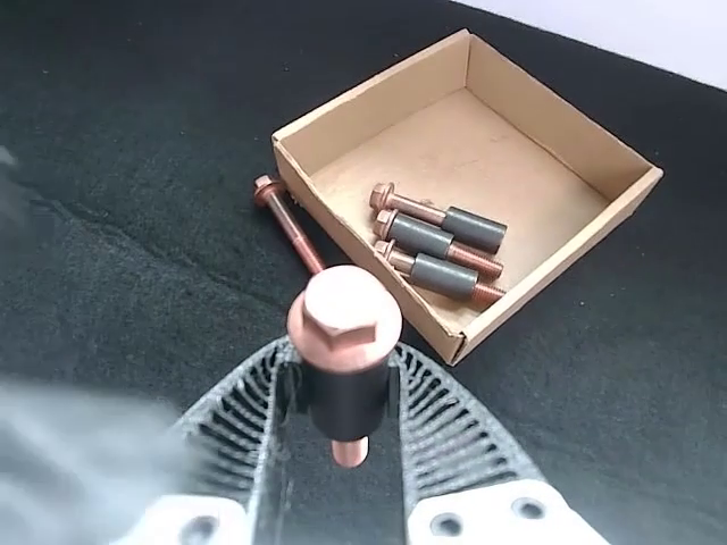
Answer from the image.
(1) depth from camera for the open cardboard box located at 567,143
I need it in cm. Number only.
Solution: 35.4
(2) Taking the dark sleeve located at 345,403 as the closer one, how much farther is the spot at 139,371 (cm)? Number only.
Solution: 16.7
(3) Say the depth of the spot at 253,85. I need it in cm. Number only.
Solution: 41.6
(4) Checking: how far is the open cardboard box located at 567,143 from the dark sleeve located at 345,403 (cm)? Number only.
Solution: 29.9
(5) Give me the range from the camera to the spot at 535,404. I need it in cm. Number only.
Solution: 27.8
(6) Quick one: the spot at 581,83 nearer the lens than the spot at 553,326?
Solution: no
